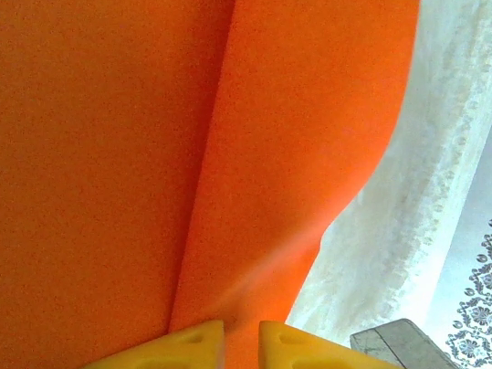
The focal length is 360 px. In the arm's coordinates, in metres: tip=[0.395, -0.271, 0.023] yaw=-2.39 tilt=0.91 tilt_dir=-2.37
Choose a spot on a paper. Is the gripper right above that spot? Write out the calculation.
Paper: pixel (88, 167)
Where the gripper would land: (229, 331)
Error right in the picture ≈ -0.027 m
Error up in the picture ≈ 0.052 m
Picture right, in the arm's axes = (cos(yaw), sin(yaw)) = (cos(-2.39), sin(-2.39)) = (-0.731, -0.683)
Picture up, in the arm's axes = (-sin(yaw), cos(yaw)) = (0.683, -0.731)
Move = error right × picture right + error up × picture up = -0.027 × (-0.731, -0.683) + 0.052 × (0.683, -0.731) = (0.055, -0.020) m
Goal = tip + move = (0.395, -0.271) + (0.055, -0.020) = (0.450, -0.291) m
Distance to move = √(0.055² + (-0.020)²) = 0.059 m
Lined up (within 0.02 m)? 0.059 ≥ 0.02, so no
